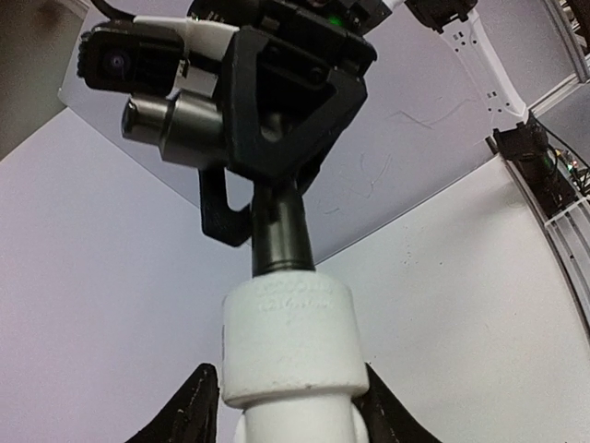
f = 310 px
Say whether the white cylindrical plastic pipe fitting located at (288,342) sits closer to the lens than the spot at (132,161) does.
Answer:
yes
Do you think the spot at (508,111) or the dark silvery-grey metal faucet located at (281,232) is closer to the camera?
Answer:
the dark silvery-grey metal faucet located at (281,232)
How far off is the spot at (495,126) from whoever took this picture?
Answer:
about 42.0 cm
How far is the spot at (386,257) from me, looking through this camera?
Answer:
about 73.0 cm
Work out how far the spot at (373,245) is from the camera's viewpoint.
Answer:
about 80.1 cm
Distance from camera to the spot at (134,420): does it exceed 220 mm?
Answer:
yes
